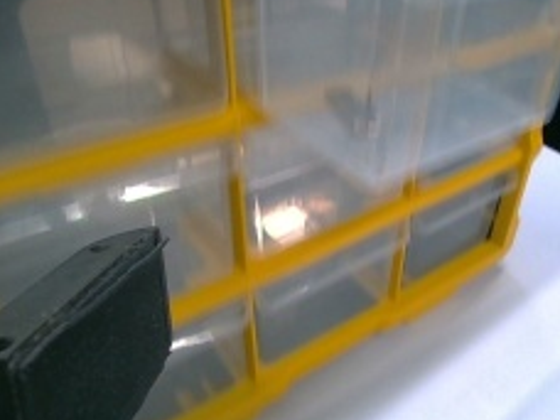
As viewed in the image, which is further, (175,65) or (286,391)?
(286,391)

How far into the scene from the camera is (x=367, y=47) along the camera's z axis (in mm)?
153

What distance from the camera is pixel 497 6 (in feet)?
0.537

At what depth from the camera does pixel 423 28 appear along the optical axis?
0.148 m

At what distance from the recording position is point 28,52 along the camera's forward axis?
0.181 meters

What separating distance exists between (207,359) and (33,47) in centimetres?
19.3

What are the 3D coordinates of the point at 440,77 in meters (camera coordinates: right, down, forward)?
(0.053, -0.043, 0.169)

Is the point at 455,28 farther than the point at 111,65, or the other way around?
the point at 111,65

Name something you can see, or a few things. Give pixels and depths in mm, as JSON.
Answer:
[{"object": "drawer fronts", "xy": [244, 168], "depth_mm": 248}]

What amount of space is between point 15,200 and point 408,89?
13.9 cm

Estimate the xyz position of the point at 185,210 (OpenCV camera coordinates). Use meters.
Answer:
(-0.040, 0.000, 0.243)

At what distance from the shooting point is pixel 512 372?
36.6 cm

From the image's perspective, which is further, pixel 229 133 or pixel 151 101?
pixel 229 133

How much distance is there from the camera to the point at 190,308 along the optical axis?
0.887 feet

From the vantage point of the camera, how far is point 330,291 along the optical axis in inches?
13.65

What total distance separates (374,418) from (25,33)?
0.289 m

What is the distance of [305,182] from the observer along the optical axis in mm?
280

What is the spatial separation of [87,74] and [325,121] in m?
0.082
